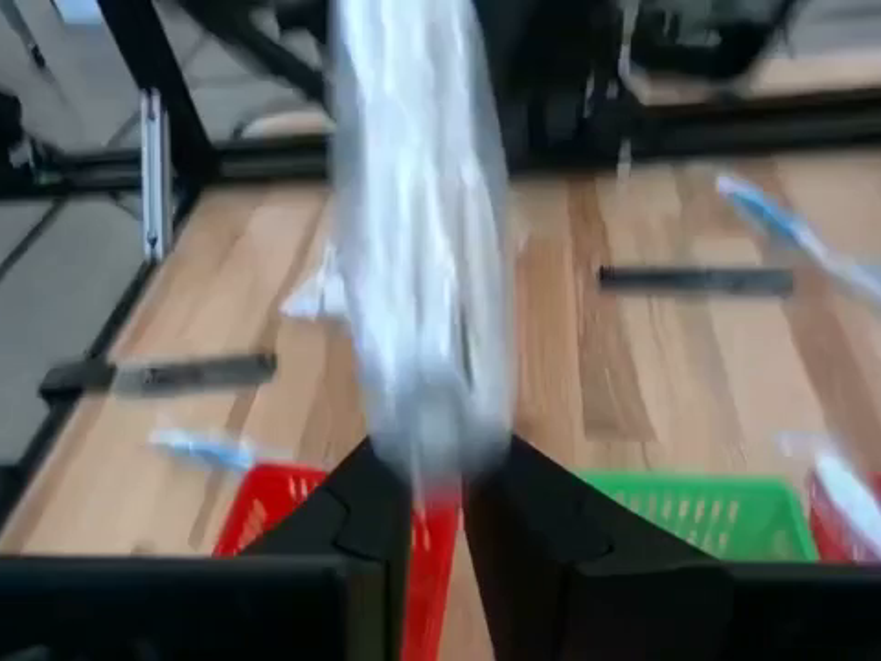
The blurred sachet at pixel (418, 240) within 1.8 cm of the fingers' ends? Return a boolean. false
